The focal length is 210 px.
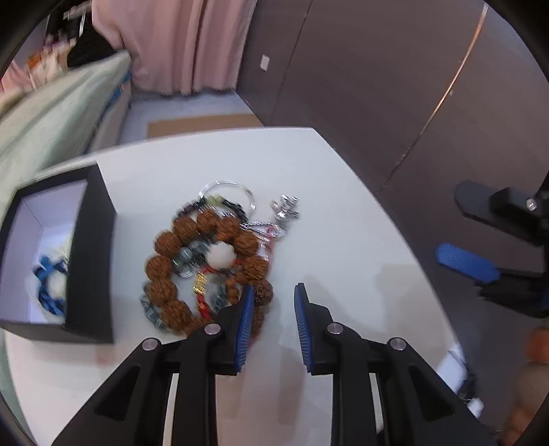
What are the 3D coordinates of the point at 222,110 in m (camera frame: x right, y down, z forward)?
(-0.342, -0.816, 1.187)

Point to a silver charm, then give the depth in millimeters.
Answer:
(285, 209), 196 millimeters

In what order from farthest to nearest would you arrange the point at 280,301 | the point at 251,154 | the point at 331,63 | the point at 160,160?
1. the point at 331,63
2. the point at 251,154
3. the point at 160,160
4. the point at 280,301

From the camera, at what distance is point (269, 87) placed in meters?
0.996

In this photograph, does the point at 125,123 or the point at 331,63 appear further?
the point at 125,123

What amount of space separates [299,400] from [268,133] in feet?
0.981

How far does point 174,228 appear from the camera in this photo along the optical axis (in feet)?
0.445

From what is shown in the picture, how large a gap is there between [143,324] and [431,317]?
0.259 metres

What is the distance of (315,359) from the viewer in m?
0.066

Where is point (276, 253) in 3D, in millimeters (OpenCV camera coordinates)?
(2, 14, 169)

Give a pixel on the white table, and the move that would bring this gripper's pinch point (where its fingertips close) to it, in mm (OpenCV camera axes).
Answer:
[342, 212], offset (72, -58, 83)

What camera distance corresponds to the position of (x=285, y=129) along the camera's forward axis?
0.938 ft

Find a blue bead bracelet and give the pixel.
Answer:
(48, 285)

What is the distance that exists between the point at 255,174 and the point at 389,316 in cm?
19.2

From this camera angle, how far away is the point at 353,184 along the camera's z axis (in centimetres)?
24.6

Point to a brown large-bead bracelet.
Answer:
(193, 260)

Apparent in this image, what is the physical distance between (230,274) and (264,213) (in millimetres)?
74

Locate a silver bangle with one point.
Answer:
[228,187]

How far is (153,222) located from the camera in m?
0.156

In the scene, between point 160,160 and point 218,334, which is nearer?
point 218,334

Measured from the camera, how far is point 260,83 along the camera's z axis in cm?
106.5

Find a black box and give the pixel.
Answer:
(91,240)

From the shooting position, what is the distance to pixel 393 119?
0.473 m
